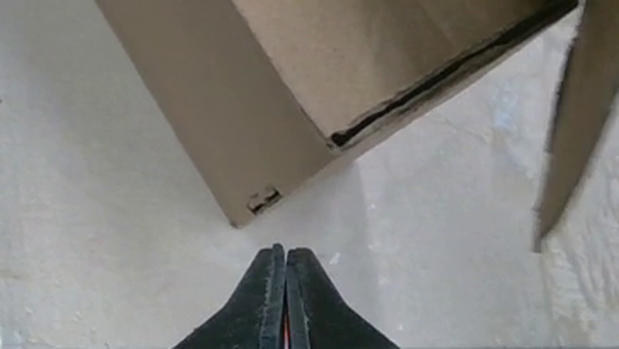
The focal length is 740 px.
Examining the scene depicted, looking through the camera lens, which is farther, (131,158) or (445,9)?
(131,158)

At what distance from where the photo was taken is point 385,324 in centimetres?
31.2

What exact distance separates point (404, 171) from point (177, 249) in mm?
103

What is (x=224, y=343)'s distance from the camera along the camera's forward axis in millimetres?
92

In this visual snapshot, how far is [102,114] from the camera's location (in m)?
0.30

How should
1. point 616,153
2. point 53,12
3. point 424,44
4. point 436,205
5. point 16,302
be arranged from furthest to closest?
1. point 616,153
2. point 436,205
3. point 53,12
4. point 16,302
5. point 424,44

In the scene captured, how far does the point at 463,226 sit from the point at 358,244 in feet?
0.16

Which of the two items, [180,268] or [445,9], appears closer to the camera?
[445,9]

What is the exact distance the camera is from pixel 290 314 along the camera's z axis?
0.345 ft

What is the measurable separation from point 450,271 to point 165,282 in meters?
0.12

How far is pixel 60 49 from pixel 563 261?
23.8 centimetres

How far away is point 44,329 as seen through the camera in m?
0.28

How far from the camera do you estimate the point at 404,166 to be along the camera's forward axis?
1.067 feet

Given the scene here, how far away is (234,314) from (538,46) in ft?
0.94

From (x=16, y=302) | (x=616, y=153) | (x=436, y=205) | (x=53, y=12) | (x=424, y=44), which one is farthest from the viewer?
(x=616, y=153)

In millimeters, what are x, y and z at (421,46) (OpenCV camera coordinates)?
(21, -24, 138)

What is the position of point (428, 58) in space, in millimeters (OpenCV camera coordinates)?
(22, -22, 138)

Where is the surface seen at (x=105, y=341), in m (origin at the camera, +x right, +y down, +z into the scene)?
(-0.078, 0.063, 0.285)

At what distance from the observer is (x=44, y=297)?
0.927 ft

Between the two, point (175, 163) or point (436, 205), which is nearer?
point (175, 163)

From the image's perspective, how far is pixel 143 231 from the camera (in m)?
0.29

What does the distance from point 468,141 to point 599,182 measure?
67 millimetres

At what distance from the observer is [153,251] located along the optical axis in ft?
0.97
